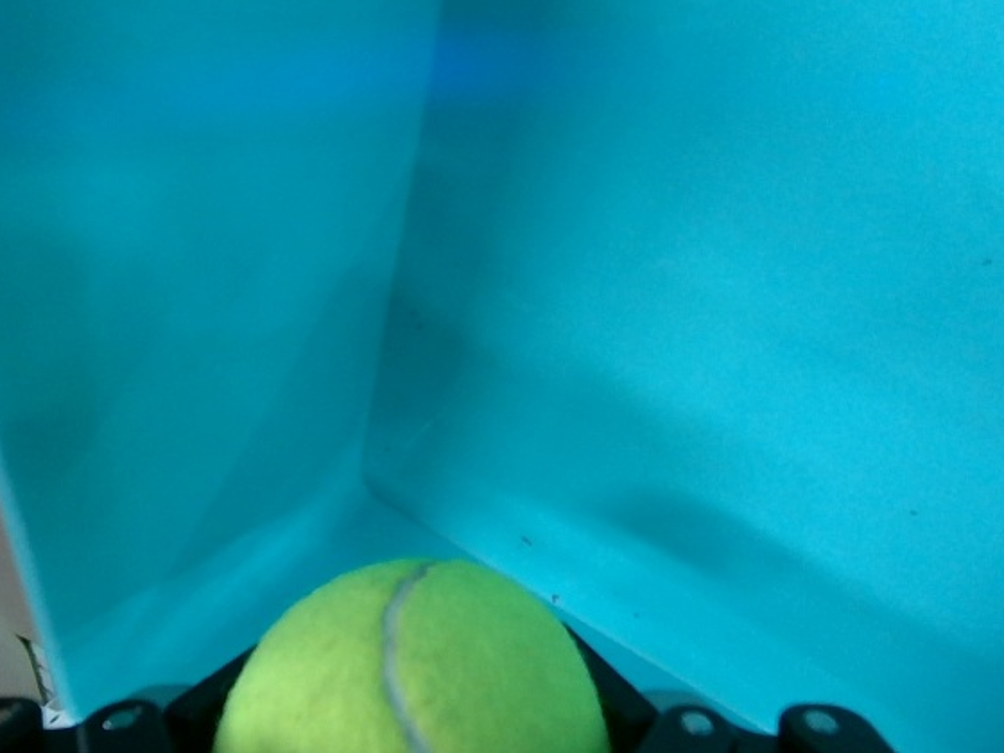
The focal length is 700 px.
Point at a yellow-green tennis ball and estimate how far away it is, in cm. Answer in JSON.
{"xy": [418, 687], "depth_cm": 9.7}
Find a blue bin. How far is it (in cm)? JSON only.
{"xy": [617, 276], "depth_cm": 15.8}
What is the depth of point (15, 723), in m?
0.102
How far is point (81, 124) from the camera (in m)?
0.094
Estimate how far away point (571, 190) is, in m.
0.154
